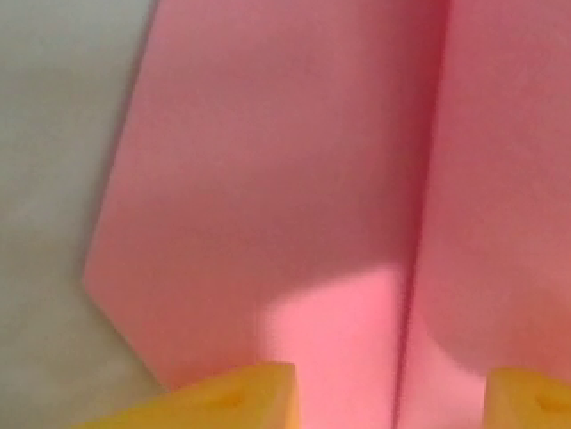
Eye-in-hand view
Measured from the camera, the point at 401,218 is 0.107 m away.
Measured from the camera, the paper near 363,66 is 0.092 m away.
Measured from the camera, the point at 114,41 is 0.075 m away.
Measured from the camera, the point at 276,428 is 0.083 m away.
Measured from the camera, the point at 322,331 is 0.108 m away.
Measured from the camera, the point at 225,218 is 0.091 m away.
